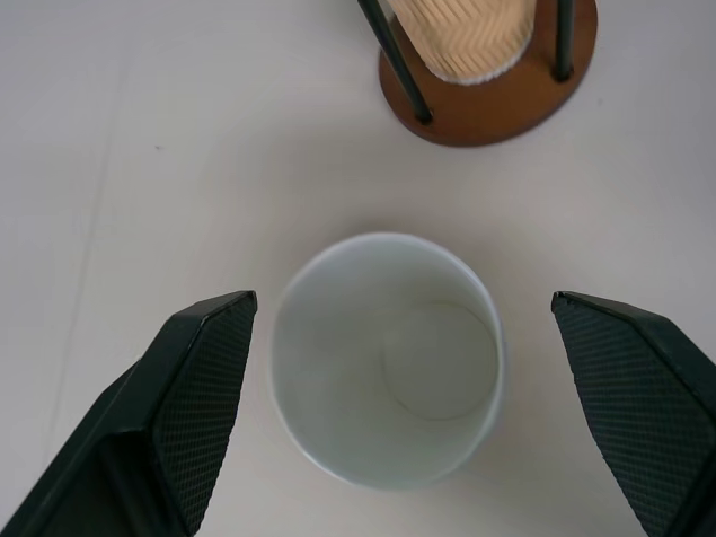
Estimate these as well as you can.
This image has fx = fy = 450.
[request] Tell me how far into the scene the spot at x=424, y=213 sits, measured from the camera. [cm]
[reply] approximately 21.8 centimeters
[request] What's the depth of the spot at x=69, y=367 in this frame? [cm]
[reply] approximately 30.3 centimeters
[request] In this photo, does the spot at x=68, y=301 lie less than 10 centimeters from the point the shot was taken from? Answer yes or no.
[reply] no
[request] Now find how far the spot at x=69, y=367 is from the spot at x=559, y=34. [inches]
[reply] approximately 13.6 inches
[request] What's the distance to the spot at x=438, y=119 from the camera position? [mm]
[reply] approximately 209 millimeters
